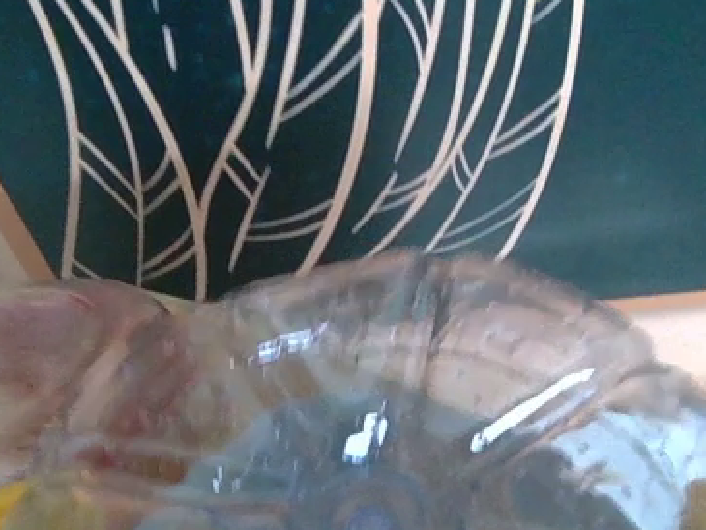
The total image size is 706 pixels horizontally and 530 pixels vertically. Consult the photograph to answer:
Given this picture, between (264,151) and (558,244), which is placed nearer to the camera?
(264,151)

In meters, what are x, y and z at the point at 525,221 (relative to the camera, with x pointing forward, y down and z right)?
(0.331, -0.019, 0.075)

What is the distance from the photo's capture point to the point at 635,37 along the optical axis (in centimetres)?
25.8

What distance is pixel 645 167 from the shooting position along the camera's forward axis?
308 mm

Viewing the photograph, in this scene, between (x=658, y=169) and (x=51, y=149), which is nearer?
(x=51, y=149)

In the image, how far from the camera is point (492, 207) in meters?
0.32

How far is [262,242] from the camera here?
0.33 m

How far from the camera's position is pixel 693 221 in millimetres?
338

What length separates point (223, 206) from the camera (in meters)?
0.31

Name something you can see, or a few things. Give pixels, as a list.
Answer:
- clear bottle [382,521]

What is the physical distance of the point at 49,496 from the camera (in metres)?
0.09

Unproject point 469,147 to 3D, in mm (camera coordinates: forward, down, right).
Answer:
(295, -46, 45)

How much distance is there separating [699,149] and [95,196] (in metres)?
0.24

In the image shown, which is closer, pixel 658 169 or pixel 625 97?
pixel 625 97

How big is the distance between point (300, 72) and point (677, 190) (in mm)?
171

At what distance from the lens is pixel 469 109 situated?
0.917 feet

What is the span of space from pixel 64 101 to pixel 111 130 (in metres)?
0.02

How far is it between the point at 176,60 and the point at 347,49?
0.06 m
